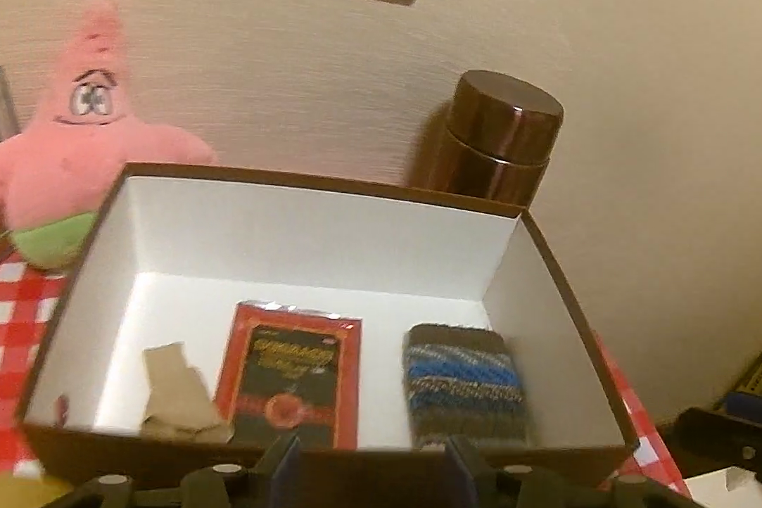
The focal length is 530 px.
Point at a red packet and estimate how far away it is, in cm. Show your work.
Location: (289, 369)
Edges: (220, 372), (357, 377)
Span in the image = √((357 − 220)² + (377 − 372)²) = 137 px
True span ≈ 10.9 cm
Distance from the camera = focal length × true span ÷ span in the image = 530 × 10.9 ÷ 137 = 42.2 cm
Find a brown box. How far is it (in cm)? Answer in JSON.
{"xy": [179, 245], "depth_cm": 43.3}
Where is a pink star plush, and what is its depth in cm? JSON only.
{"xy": [51, 176], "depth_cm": 35.1}
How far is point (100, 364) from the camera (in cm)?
34.9
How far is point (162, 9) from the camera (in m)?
0.397
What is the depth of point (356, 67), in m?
0.494
